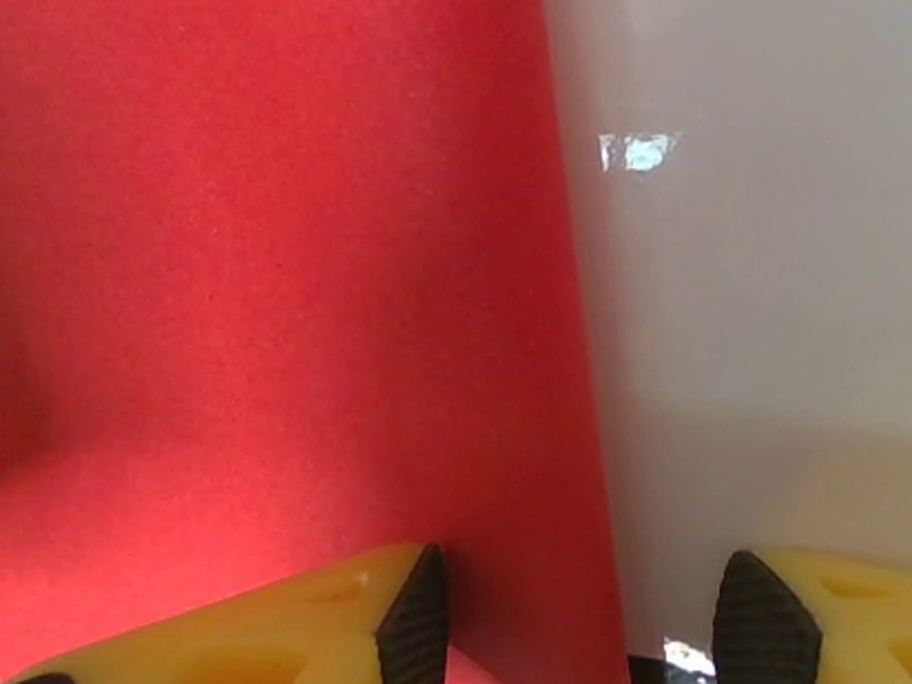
Q: How much should the end effector move right or left, up or down, and forward or back to get to the red paper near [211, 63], in cm?
A: left by 4.2, up by 4.9, forward by 2.6
